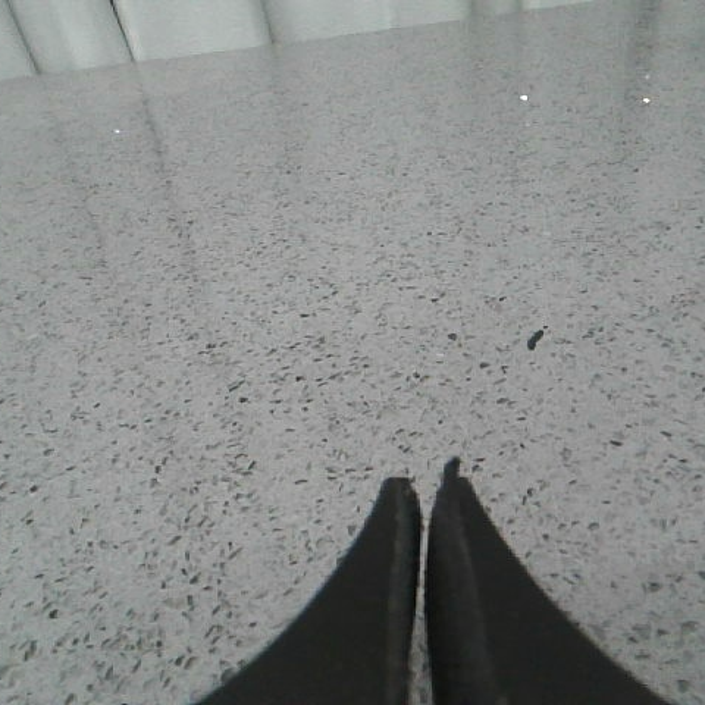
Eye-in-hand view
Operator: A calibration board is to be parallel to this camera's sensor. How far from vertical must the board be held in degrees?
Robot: 36
